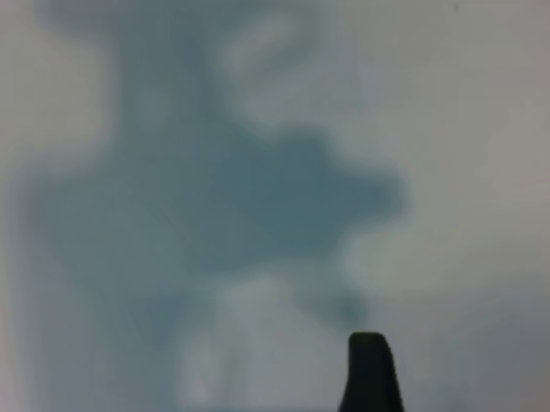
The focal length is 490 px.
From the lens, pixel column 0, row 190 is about 21 cm away.
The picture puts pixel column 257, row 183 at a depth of 21 cm.
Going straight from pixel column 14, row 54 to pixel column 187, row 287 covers 13 cm.
